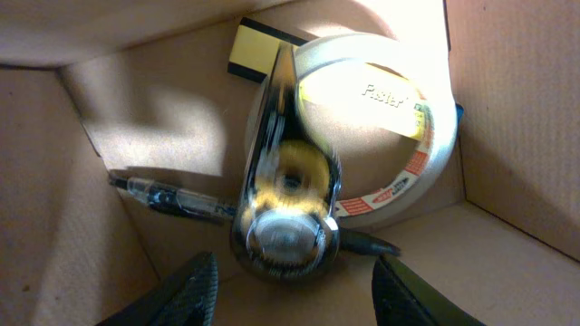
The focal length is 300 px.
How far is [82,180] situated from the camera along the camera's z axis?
123 millimetres

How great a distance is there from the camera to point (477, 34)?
12.8cm

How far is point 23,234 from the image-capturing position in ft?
0.296

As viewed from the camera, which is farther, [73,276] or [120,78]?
[120,78]

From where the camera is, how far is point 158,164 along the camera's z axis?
144 mm

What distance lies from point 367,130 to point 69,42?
0.419 feet

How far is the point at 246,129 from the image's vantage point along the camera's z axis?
0.472ft

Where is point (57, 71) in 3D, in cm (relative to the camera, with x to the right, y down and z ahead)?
(-10.3, -4.0, 12.7)

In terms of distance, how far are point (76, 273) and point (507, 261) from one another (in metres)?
0.172

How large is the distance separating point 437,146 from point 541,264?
6.3 centimetres

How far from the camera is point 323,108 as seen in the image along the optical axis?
0.476 feet

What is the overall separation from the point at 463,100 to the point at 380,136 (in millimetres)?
46

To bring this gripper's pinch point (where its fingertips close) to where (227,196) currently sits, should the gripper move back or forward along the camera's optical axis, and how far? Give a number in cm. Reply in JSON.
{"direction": "forward", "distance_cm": 5.8}

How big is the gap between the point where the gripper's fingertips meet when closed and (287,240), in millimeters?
19

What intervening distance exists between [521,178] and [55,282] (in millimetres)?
185

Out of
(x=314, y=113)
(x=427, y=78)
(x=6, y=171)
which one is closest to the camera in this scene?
(x=6, y=171)

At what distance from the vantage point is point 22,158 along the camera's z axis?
0.098 meters

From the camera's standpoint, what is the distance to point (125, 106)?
0.135m

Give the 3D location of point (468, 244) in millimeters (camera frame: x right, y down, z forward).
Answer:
(86, 39, 143)

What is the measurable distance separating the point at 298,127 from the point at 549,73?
3.57 inches

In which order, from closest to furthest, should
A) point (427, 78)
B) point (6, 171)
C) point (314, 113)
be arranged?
point (6, 171) < point (427, 78) < point (314, 113)

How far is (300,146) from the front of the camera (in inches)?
4.34

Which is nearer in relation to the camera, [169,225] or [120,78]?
[120,78]

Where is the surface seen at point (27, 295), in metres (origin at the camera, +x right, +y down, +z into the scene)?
(-0.078, 0.039, 0.086)

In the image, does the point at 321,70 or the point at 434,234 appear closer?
the point at 321,70

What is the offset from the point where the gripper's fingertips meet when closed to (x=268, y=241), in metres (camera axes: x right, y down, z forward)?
(-0.008, -0.004, 0.017)

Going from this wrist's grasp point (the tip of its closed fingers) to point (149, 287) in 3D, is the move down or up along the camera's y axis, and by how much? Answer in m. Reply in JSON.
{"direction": "down", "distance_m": 0.029}
